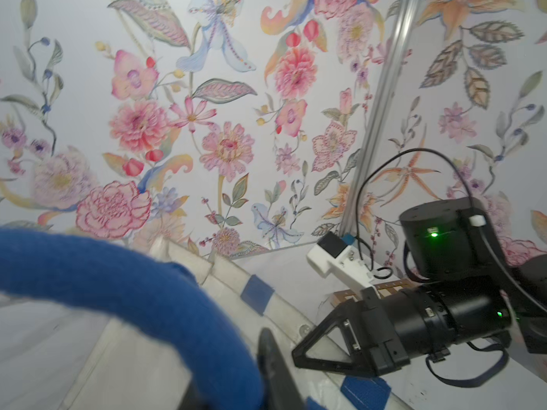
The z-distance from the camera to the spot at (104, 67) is 454 mm.
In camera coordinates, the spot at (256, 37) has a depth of 595 mm.
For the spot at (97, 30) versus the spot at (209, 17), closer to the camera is the spot at (97, 30).
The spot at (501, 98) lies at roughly 638 mm from the camera.
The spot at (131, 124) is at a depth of 515 mm.
